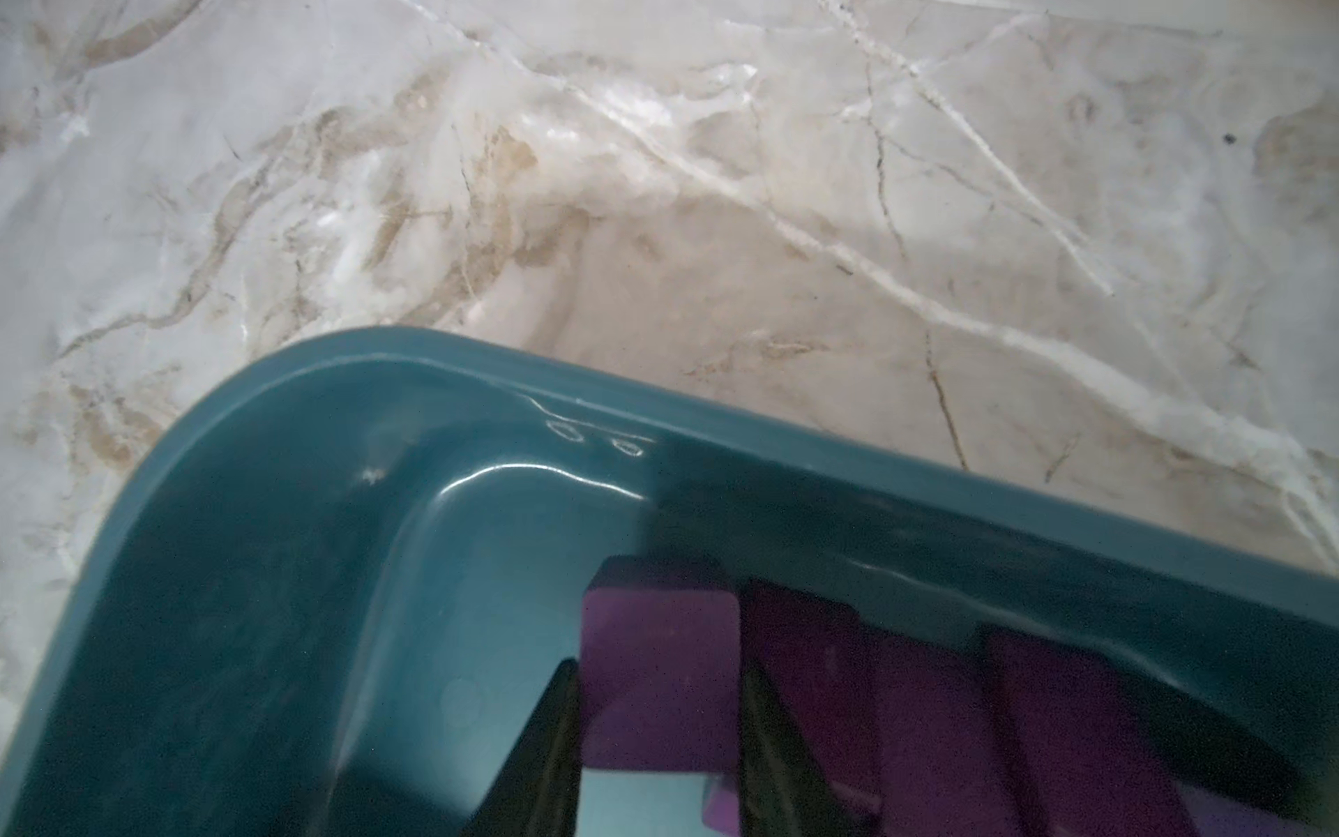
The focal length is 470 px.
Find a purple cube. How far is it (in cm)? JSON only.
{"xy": [659, 623], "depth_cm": 9.0}
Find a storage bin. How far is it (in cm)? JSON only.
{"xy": [291, 434], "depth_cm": 9.0}
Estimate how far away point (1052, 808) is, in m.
0.089
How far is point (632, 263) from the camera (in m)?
0.145
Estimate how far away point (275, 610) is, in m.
0.107
